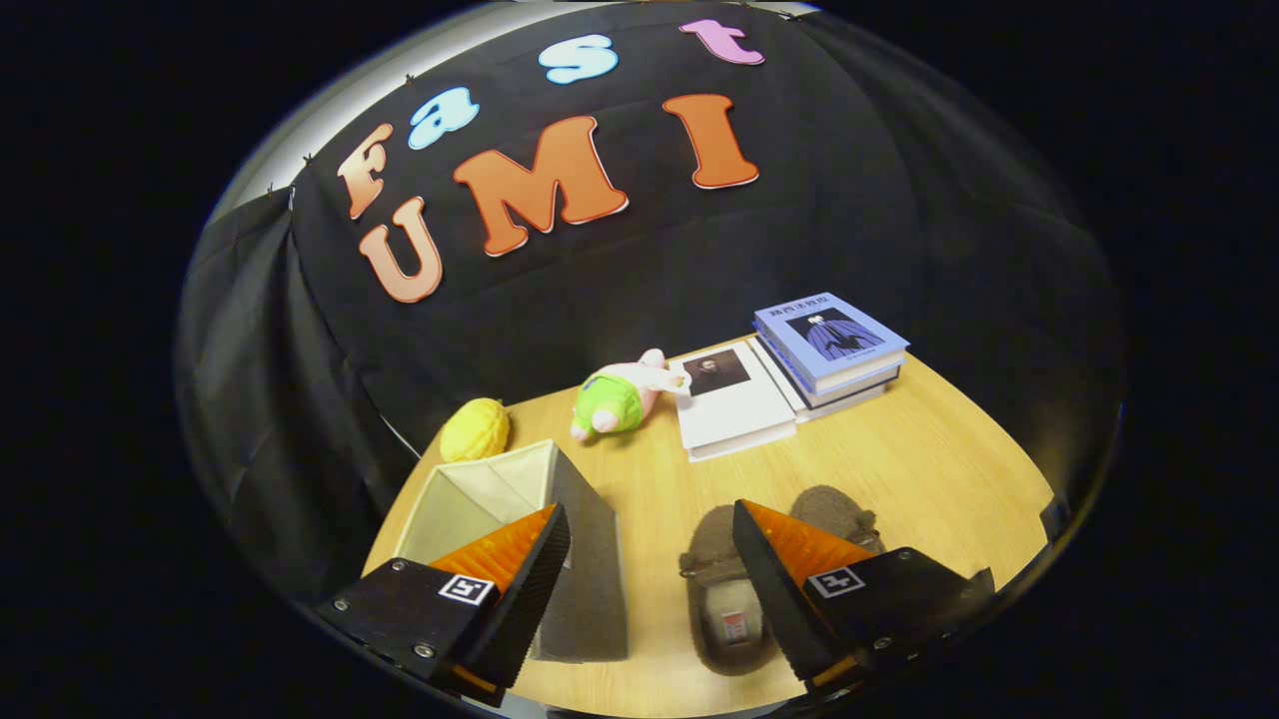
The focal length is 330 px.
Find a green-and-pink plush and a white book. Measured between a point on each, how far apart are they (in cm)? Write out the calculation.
Green-and-pink plush: pixel (618, 395), depth ≈ 48.7 cm
White book: pixel (729, 398), depth ≈ 48.6 cm
Difference across the image ≈ 16.9 cm
Depth difference = 48.7 - 48.6 = 0.1 cm
Straight-line distance = √(difference across the image² + depth difference²) = √(16.9² + 0.1²) = 16.9 cm
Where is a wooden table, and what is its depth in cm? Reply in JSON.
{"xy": [899, 469], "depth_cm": 28.8}
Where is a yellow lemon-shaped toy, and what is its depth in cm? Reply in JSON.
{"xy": [476, 428], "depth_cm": 57.8}
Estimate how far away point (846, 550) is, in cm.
8.3
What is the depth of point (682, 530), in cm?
34.1
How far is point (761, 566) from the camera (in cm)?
9.4
